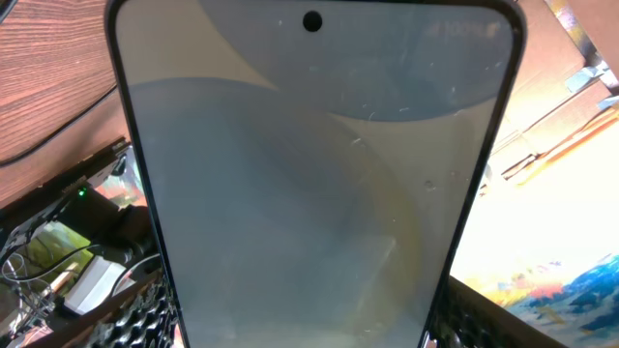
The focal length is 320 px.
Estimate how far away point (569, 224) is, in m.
1.03
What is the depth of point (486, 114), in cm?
6.1
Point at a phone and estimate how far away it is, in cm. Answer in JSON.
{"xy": [314, 106], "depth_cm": 6.2}
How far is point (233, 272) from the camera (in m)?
0.08
